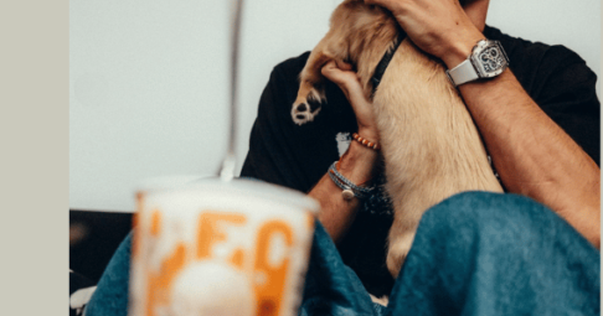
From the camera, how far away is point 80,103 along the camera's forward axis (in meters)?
1.11

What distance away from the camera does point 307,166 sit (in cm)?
126

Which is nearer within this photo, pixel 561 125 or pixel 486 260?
pixel 486 260

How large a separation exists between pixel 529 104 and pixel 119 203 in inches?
24.7

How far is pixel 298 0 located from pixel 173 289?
81 centimetres

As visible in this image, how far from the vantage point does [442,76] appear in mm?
1058

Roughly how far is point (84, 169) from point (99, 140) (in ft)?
0.16

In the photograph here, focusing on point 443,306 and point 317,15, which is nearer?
point 443,306

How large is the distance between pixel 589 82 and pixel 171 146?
71 cm

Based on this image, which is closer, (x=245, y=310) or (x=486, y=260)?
(x=245, y=310)

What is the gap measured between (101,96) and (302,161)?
36cm

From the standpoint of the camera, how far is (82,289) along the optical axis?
41.8 inches

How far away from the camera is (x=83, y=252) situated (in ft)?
3.56

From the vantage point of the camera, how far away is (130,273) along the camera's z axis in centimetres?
77

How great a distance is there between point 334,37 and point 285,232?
724 millimetres

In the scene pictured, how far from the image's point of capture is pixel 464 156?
1006mm

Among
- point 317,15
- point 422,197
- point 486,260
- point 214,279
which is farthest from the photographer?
point 317,15

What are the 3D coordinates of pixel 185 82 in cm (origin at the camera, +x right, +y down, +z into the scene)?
(-19, -13, 117)

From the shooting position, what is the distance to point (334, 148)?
1252 millimetres

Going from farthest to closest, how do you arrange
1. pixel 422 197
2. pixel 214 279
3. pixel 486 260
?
pixel 422 197, pixel 486 260, pixel 214 279

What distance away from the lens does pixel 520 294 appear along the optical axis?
2.11ft

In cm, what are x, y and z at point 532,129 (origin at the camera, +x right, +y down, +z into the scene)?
(34, -4, 100)

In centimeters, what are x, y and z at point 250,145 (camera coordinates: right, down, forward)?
(-9, -2, 124)
